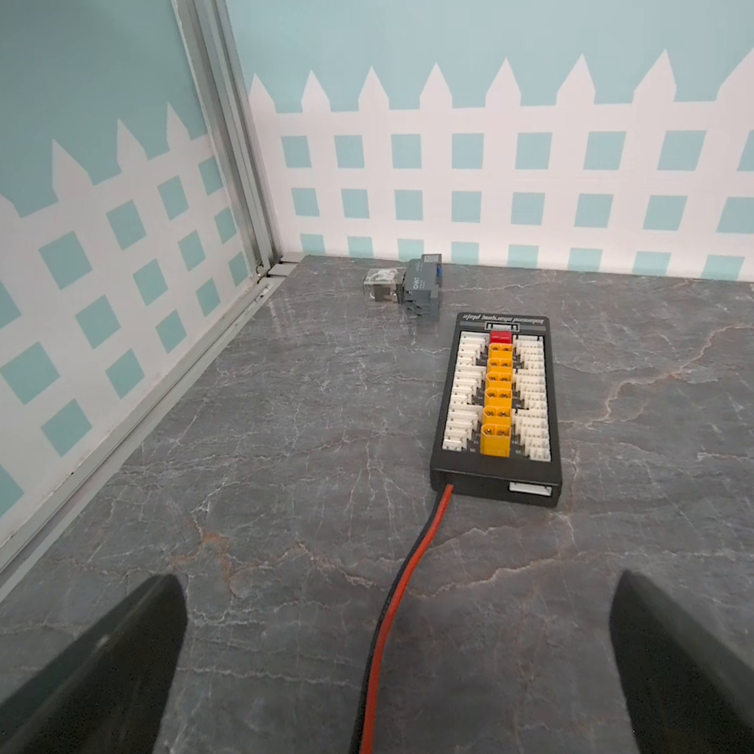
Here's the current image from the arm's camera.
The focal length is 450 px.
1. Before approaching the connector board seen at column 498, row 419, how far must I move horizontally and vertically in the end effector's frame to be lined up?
5.8 centimetres right, 5.5 centimetres down
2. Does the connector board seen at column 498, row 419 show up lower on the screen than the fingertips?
no
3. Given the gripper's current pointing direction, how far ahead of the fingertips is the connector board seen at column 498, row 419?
14.1 centimetres
